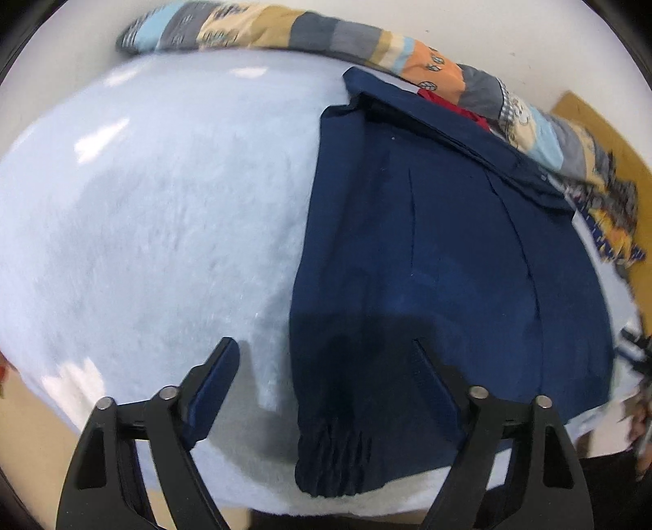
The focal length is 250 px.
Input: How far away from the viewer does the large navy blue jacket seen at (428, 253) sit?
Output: 16.2 cm
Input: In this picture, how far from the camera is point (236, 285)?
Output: 14.1 cm
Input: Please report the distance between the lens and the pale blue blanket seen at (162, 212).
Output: 15.3 cm
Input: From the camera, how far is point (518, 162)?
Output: 35.9 cm
